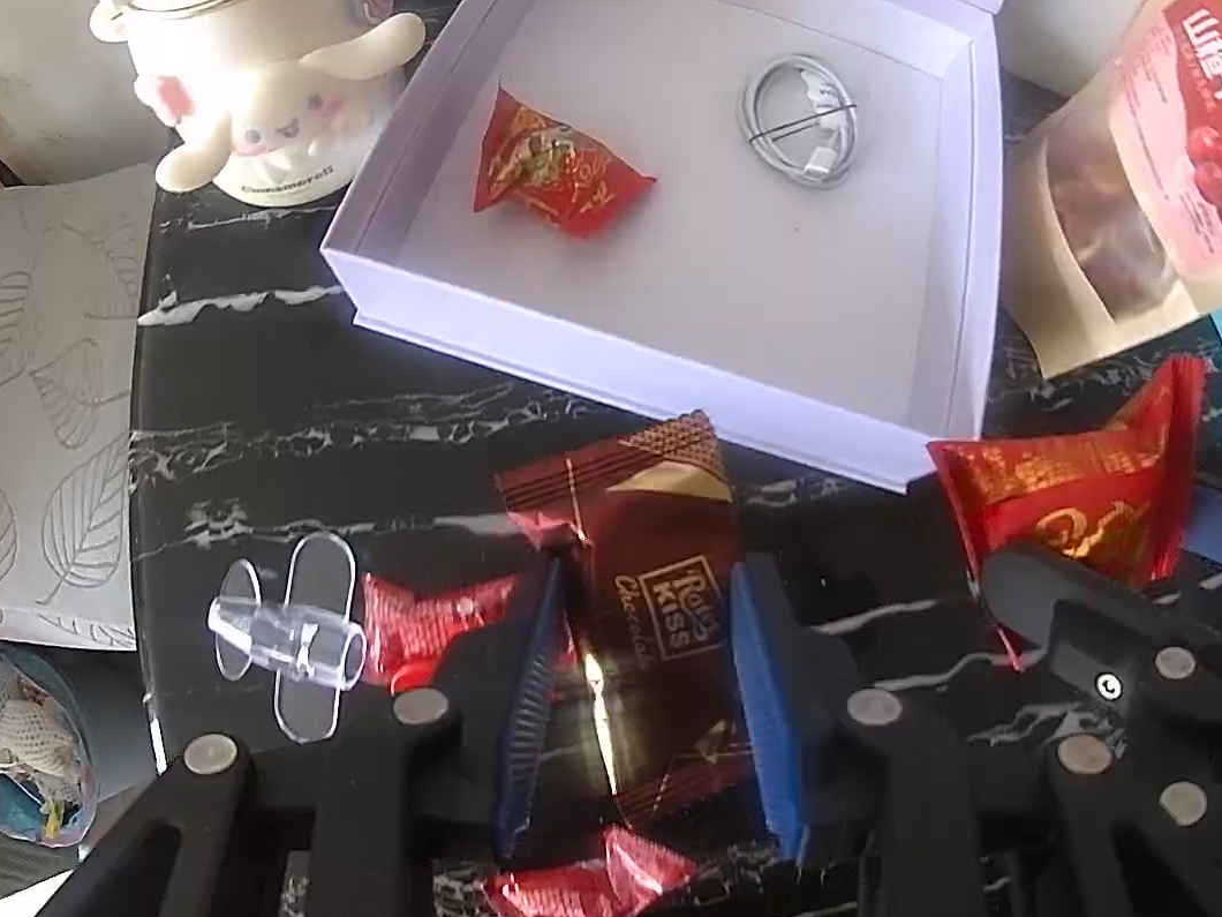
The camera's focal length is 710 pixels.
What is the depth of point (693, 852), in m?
0.209
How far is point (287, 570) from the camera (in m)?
0.223
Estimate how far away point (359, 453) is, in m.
0.239
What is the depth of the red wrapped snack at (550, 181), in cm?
26.4
